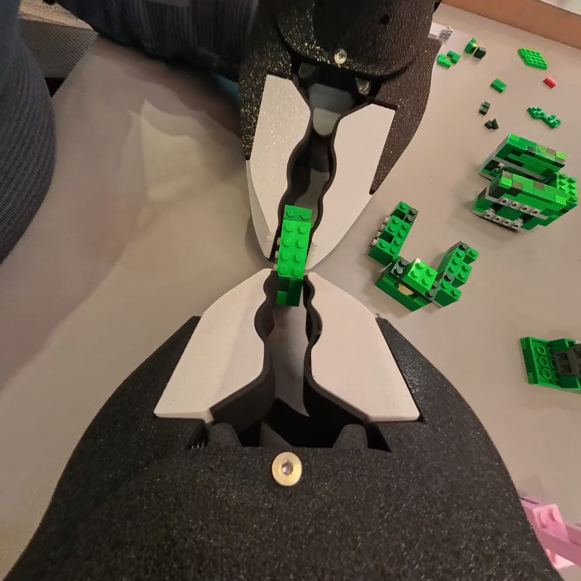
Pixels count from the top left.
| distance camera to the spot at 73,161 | 17.3 cm |
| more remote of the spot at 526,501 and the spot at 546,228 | the spot at 546,228 |
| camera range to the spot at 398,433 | 5.9 cm |
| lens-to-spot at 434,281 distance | 16.4 cm |
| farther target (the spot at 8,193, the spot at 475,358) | the spot at 475,358 |
